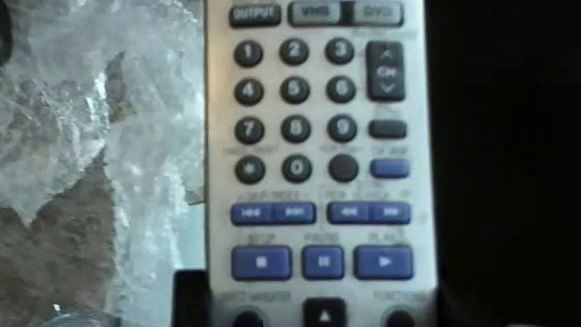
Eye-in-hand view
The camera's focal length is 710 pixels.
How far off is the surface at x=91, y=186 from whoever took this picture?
Approx. 50.4 cm
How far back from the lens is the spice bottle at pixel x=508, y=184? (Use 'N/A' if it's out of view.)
N/A
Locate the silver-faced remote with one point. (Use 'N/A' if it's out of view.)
x=321, y=108
